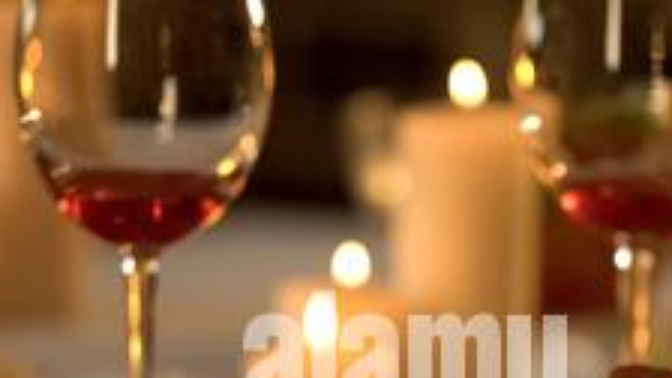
**Question:** What's the range from the camera to the lit candle at (466, 205)?
**Answer:** 5.7 feet

**Question:** Need to know the nearer one: the spot at (469, 139) or the spot at (208, 76).
**Answer:** The spot at (208, 76)

**Question:** Estimate the distance that separates the red wine in glass at (142, 205) and the lit candle at (466, 205).
**Answer:** 1.7 feet

**Question:** camera to the red wine in glass at (142, 205) distance pls
**Answer:** 4.0 feet

**Question:** Does the camera see the spot at (433, 205) at a greater distance than the spot at (568, 112)?
**Answer:** Yes

**Question:** dist the spot at (208, 76) to the spot at (469, 139)?
**Answer:** 1.7 feet

